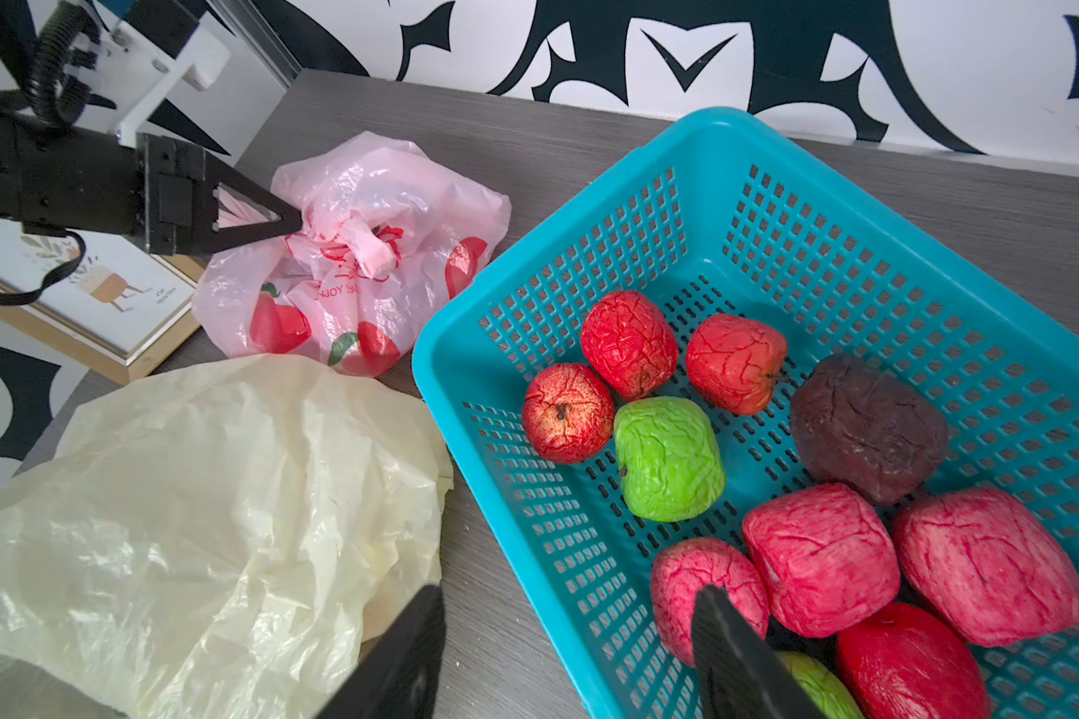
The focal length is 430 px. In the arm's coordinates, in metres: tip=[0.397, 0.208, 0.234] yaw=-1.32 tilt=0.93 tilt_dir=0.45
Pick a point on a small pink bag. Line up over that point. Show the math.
Small pink bag: pixel (383, 194)
Where the gripper would land: (653, 587)
Gap right in the image ≈ -0.192 m
Gap up in the image ≈ 0.260 m
Image right, in the arm's axes = (cos(yaw), sin(yaw)) = (cos(-1.32), sin(-1.32)) = (0.248, -0.969)
Image up, in the arm's axes = (-sin(yaw), cos(yaw)) = (0.969, 0.248)
Move = gap right × image right + gap up × image up = -0.192 × (0.248, -0.969) + 0.260 × (0.969, 0.248) = (0.204, 0.251) m
Goal = tip + move = (0.397, 0.208) + (0.204, 0.251) = (0.601, 0.459) m
Length of the move = √(0.204² + 0.251²) = 0.323 m
Already lined up (within 0.02 m)? 0.323 ≥ 0.02, so no
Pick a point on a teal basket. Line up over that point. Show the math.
Teal basket: pixel (712, 118)
Where the gripper would land: (653, 587)
Gap right in the image ≈ 0.059 m
Gap up in the image ≈ 0.254 m
Image right, in the arm's axes = (cos(yaw), sin(yaw)) = (cos(-1.32), sin(-1.32)) = (0.248, -0.969)
Image up, in the arm's axes = (-sin(yaw), cos(yaw)) = (0.969, 0.248)
Move = gap right × image right + gap up × image up = 0.059 × (0.248, -0.969) + 0.254 × (0.969, 0.248) = (0.261, 0.006) m
Goal = tip + move = (0.397, 0.208) + (0.261, 0.006) = (0.658, 0.214) m
Length of the move = √(0.261² + 0.006²) = 0.261 m
Already lined up (within 0.02 m)? 0.261 ≥ 0.02, so no
